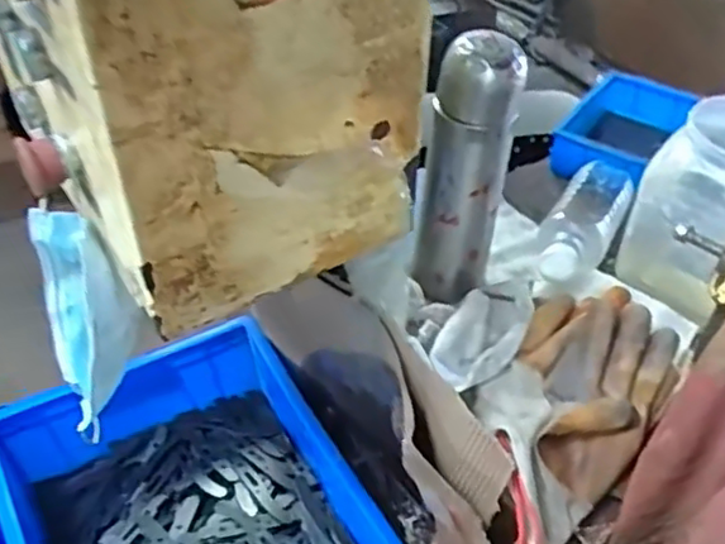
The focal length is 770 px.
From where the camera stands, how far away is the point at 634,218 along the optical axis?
71.9 centimetres

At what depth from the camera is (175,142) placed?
406mm

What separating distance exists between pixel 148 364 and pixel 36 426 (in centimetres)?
12.7

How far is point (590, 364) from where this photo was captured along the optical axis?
580mm

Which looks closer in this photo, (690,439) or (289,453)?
(690,439)

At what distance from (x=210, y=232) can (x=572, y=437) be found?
298 millimetres

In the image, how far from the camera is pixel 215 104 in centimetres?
40.1

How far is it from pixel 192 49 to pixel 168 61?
14mm

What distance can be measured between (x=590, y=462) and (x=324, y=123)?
310 mm

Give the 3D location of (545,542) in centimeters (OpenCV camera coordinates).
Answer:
(12.5, 18.4, 52.3)

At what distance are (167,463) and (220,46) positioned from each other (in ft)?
1.869

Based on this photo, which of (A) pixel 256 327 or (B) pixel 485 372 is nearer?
(B) pixel 485 372

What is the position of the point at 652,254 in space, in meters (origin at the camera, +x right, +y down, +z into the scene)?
(0.286, -0.017, 0.755)

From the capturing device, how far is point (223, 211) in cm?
44.8

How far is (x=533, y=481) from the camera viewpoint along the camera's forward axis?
1.710 ft

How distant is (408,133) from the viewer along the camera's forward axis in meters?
0.498

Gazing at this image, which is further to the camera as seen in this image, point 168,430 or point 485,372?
point 168,430

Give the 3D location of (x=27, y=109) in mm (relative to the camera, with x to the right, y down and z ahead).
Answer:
(-231, -112, 533)

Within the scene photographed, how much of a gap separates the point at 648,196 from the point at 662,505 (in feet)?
0.979

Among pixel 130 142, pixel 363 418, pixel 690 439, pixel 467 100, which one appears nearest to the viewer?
pixel 130 142

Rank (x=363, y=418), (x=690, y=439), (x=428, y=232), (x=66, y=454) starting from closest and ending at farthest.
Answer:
(x=690, y=439) → (x=428, y=232) → (x=363, y=418) → (x=66, y=454)

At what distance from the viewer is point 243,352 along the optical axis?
862mm

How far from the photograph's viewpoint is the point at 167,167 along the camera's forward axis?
1.354 ft
